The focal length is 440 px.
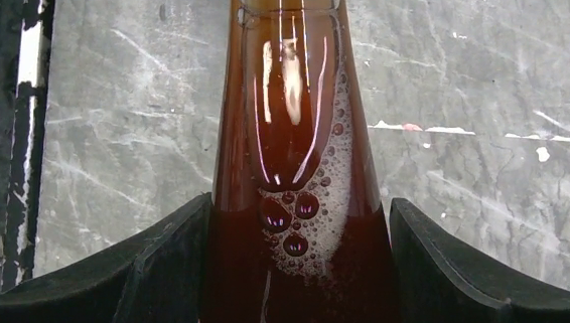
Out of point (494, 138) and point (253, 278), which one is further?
point (494, 138)

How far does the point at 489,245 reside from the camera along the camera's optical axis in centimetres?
21.6

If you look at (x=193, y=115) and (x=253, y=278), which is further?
(x=193, y=115)

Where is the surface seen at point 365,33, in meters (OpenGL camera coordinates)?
(0.041, 0.065, -0.219)

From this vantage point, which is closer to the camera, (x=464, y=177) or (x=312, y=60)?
(x=312, y=60)

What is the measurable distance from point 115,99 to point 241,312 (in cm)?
15.4

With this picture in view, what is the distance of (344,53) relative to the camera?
0.109m

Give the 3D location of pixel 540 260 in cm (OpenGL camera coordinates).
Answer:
(13.1, -5.1, -21.5)

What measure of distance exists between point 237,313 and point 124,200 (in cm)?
13.4

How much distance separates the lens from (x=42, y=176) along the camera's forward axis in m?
0.229

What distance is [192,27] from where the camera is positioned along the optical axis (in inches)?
8.84

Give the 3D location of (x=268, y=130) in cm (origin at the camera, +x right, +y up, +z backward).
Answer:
(-0.4, 0.8, -10.6)

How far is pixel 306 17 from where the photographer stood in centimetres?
10.2

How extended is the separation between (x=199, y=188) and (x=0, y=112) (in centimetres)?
10.8

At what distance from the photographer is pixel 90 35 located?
0.228 m

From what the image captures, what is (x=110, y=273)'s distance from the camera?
0.277ft

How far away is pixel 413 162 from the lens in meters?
0.218

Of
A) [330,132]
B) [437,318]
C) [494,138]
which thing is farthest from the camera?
[494,138]

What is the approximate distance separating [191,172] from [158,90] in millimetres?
45

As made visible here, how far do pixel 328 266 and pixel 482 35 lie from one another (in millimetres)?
168

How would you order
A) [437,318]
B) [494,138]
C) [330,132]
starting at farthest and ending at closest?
[494,138] → [330,132] → [437,318]

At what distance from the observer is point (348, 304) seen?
10.9 centimetres

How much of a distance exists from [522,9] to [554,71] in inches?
1.43
